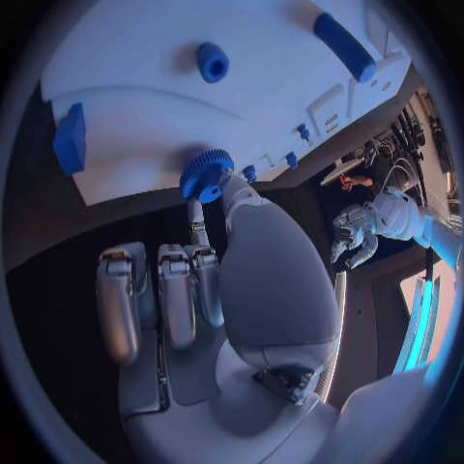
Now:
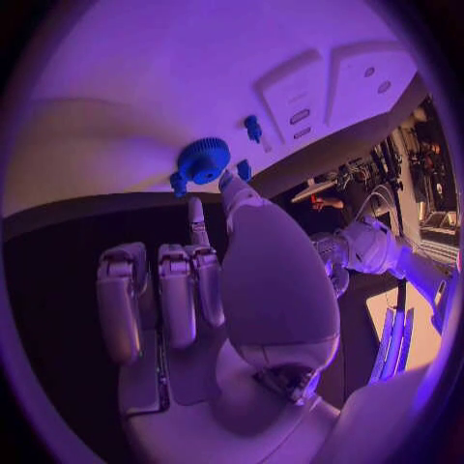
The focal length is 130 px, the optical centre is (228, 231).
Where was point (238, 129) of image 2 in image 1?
[292, 133]
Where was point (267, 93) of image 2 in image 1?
[314, 112]
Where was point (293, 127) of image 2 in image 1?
[326, 126]
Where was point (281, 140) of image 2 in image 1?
[318, 135]
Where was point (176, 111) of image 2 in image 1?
[266, 126]
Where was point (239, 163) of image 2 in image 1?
[288, 155]
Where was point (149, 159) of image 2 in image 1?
[238, 155]
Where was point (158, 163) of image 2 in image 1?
[241, 159]
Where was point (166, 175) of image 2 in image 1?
[242, 167]
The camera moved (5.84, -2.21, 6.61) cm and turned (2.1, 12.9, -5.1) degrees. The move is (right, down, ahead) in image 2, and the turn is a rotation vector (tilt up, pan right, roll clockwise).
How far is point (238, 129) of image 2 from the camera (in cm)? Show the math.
Match in image 1: (292, 133)
Lens distortion: too large to triangulate
Depth by eye ≈ 11.3 cm
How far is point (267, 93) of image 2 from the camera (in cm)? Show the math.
Match in image 1: (314, 112)
Lens distortion: too large to triangulate
Depth by eye ≈ 7.3 cm
